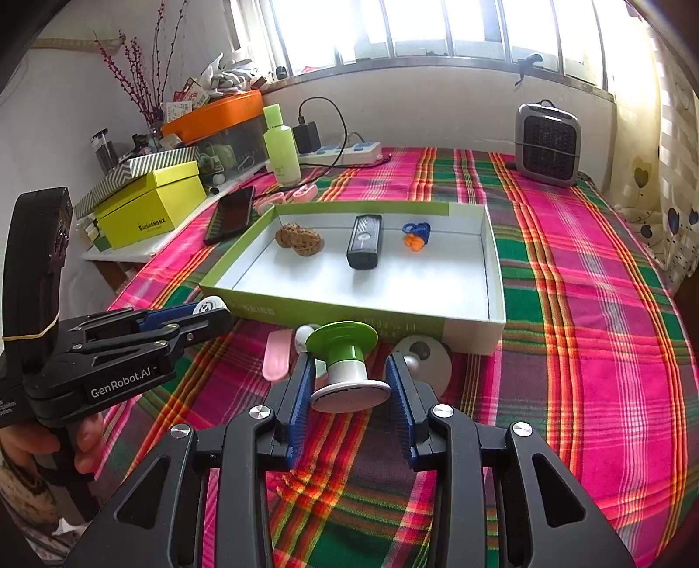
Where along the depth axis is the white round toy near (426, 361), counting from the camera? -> Around 5.7 inches.
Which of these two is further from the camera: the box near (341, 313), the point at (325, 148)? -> The point at (325, 148).
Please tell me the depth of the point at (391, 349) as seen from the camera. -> Around 7.0 inches.
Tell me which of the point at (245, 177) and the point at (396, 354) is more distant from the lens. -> The point at (245, 177).
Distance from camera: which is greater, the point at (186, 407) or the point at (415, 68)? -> The point at (415, 68).
